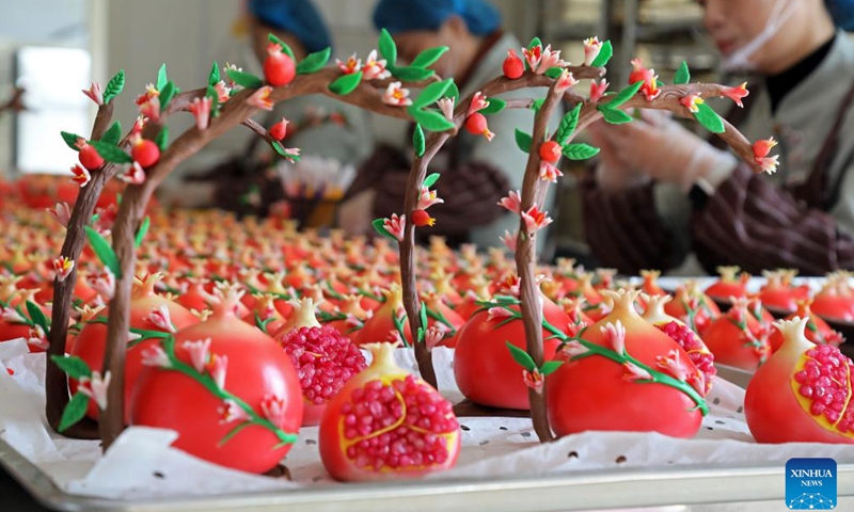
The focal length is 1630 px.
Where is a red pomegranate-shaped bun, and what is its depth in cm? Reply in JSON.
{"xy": [222, 389], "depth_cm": 80.9}
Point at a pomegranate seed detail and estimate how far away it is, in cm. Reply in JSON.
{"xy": [397, 426], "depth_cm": 82.9}
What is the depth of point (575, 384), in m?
0.899
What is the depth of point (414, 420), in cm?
82.8
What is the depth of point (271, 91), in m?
0.803
